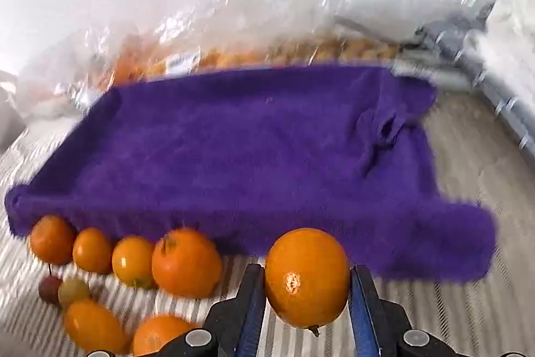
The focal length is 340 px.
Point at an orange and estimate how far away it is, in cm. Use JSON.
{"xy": [307, 278], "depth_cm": 10.9}
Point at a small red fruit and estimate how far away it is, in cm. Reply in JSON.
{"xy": [49, 288], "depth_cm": 17.5}
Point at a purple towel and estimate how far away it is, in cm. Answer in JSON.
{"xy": [245, 160], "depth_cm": 27.2}
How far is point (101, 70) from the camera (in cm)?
38.7
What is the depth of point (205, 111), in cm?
34.2
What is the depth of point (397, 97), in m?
0.268
